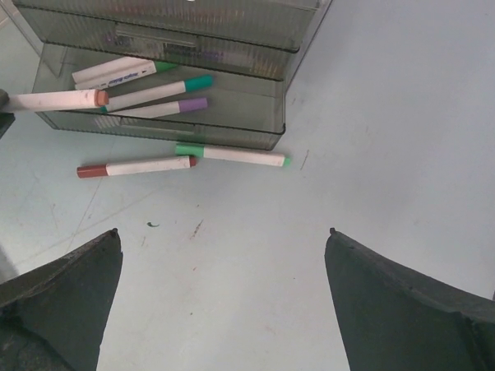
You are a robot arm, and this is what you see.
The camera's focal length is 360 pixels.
**Question:** Which lateral direction increases the gripper's distance from the purple marker at [183, 106]?
**Answer:** right

**Question:** Advancing 10 inches: do the gripper fingertips pass the bottom drawer at [234, 132]?
**Answer:** yes

